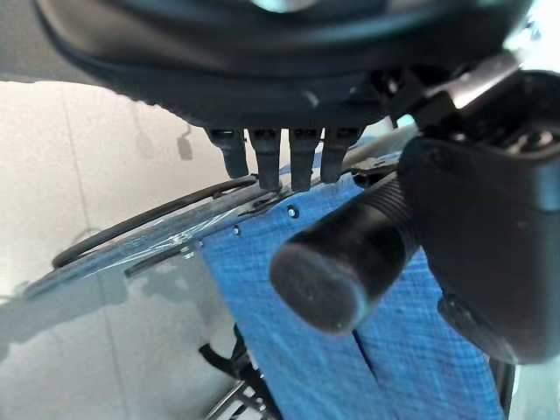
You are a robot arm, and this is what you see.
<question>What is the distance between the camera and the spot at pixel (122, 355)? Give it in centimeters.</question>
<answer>It's about 52.2 cm away.</answer>
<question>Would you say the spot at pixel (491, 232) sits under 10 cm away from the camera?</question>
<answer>yep</answer>
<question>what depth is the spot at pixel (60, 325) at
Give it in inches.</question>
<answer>I'd say 18.4 in.</answer>
